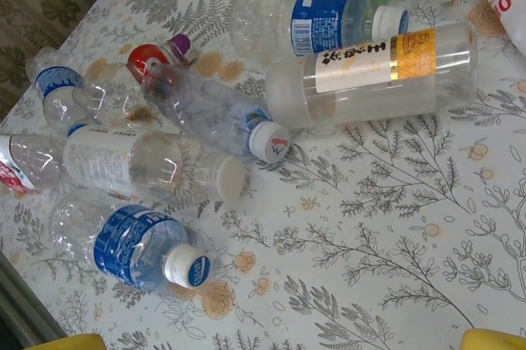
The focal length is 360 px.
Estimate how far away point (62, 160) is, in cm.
42.0
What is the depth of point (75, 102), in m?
0.407
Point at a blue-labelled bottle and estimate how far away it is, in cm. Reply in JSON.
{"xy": [136, 244], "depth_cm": 26.5}
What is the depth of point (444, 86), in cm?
23.6
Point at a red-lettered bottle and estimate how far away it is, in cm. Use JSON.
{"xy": [24, 160], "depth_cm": 39.0}
